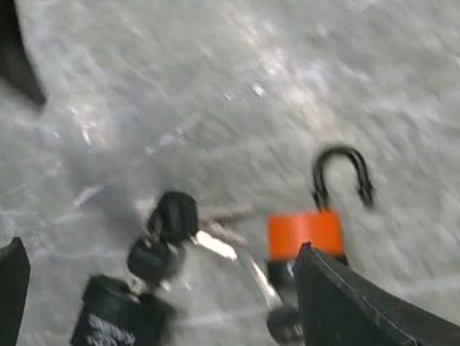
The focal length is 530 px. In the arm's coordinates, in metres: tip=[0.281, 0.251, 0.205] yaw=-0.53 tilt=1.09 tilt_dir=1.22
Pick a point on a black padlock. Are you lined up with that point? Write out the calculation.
Black padlock: pixel (119, 329)
Spot straight below the gripper: (265, 275)
Error right in the image ≈ -0.090 m
Error up in the image ≈ -0.033 m
Image right, in the arm's axes = (cos(yaw), sin(yaw)) = (cos(-0.53), sin(-0.53)) = (0.863, -0.506)
Image up, in the arm's axes = (-sin(yaw), cos(yaw)) = (0.506, 0.863)
Move = error right × image right + error up × image up = -0.090 × (0.863, -0.506) + (-0.033) × (0.506, 0.863) = (-0.094, 0.017) m
Target = tip + move = (0.281, 0.251) + (-0.094, 0.017) = (0.187, 0.268) m
Length of the move = √((-0.094)² + 0.017²) = 0.096 m
Lined up (within 0.02 m)? 0.096 ≥ 0.02, so no
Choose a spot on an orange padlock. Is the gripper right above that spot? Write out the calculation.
Orange padlock: pixel (318, 229)
Spot straight below the gripper: (265, 275)
Error right in the image ≈ 0.032 m
Error up in the image ≈ 0.026 m
Image right, in the arm's axes = (cos(yaw), sin(yaw)) = (cos(-0.53), sin(-0.53)) = (0.863, -0.506)
Image up, in the arm's axes = (-sin(yaw), cos(yaw)) = (0.506, 0.863)
Move = error right × image right + error up × image up = 0.032 × (0.863, -0.506) + 0.026 × (0.506, 0.863) = (0.041, 0.006) m
Target = tip + move = (0.281, 0.251) + (0.041, 0.006) = (0.322, 0.257) m
Length of the move = √(0.041² + 0.006²) = 0.041 m
Lined up (within 0.02 m)? 0.041 ≥ 0.02, so no
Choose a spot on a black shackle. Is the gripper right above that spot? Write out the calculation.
Black shackle: pixel (342, 150)
Spot straight below the gripper: (265, 275)
Error right in the image ≈ 0.047 m
Error up in the image ≈ 0.075 m
Image right, in the arm's axes = (cos(yaw), sin(yaw)) = (cos(-0.53), sin(-0.53)) = (0.863, -0.506)
Image up, in the arm's axes = (-sin(yaw), cos(yaw)) = (0.506, 0.863)
Move = error right × image right + error up × image up = 0.047 × (0.863, -0.506) + 0.075 × (0.506, 0.863) = (0.079, 0.041) m
Target = tip + move = (0.281, 0.251) + (0.079, 0.041) = (0.360, 0.292) m
Length of the move = √(0.079² + 0.041²) = 0.089 m
Lined up (within 0.02 m)? 0.089 ≥ 0.02, so no
